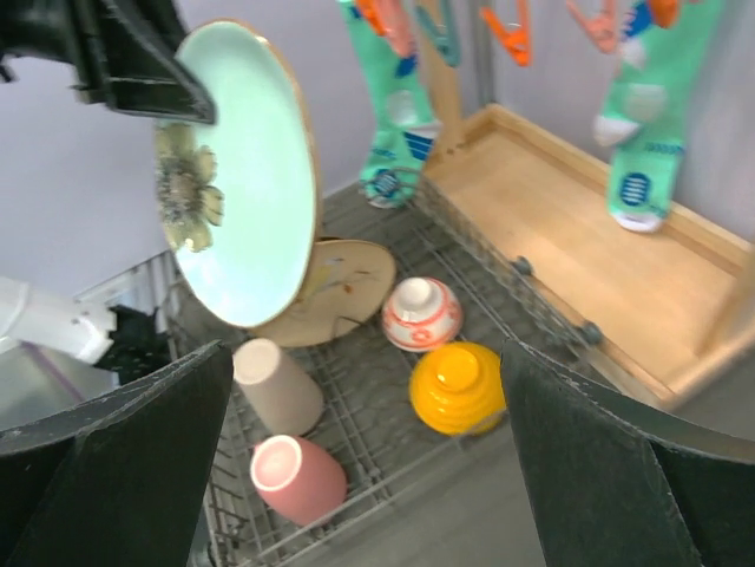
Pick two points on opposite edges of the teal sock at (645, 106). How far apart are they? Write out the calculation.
Physical size: about 9.9 cm
Edge pixels: (607, 96), (687, 118)
Apparent size = sqrt((687 - 607)^2 + (118 - 96)^2) = 83 px
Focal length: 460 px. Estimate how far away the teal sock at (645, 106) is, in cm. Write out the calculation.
Depth = focal length * physical size / apparent size = 460 * 9.9 / 83 = 54.9 cm
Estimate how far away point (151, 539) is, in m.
0.094
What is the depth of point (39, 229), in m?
0.787
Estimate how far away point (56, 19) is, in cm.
32.2
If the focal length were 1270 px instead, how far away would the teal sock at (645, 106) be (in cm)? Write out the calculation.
Depth = focal length * physical size / apparent size = 1270 * 9.9 / 83 = 151.5 cm
